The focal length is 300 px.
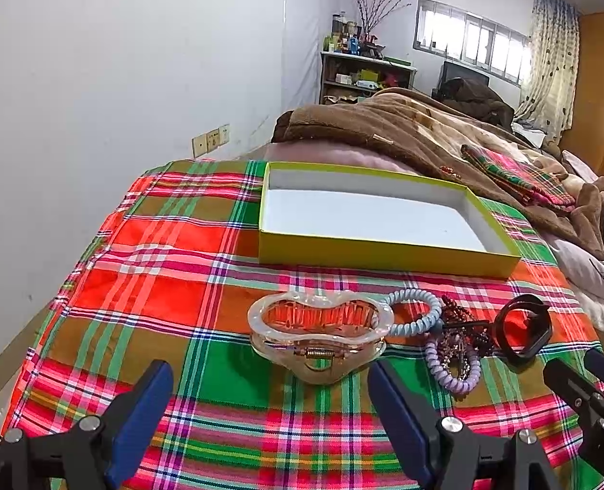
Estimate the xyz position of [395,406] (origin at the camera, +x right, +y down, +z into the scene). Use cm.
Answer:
(3.2, 5.1, 8.2)

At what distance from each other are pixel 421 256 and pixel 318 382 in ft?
0.486

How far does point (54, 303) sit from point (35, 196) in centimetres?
62.6

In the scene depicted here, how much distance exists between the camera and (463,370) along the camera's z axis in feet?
0.589

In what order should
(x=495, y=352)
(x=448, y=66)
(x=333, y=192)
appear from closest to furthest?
(x=495, y=352) → (x=333, y=192) → (x=448, y=66)

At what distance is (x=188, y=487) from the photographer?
106 millimetres

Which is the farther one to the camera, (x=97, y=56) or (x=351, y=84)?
(x=351, y=84)

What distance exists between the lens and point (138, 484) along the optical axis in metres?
0.099

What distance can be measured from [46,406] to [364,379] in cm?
21.6

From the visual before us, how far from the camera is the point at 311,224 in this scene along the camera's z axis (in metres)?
0.303

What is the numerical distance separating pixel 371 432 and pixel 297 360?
6.4 centimetres

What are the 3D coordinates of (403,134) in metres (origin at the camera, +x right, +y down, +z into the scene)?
(0.232, -0.255, 0.613)

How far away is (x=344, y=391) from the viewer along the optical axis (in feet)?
0.543

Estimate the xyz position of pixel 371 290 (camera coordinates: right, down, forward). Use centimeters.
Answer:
(5.8, 3.6, 23.8)

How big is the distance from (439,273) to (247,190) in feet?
0.770

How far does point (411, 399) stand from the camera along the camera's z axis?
80 millimetres

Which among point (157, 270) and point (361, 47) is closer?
point (157, 270)

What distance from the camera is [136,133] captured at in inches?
32.52

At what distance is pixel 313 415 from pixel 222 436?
2.15 inches

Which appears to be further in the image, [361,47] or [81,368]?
[361,47]

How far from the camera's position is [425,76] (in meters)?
2.113

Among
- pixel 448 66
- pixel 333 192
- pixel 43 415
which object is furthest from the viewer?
pixel 448 66

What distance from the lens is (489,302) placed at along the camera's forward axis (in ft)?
0.794
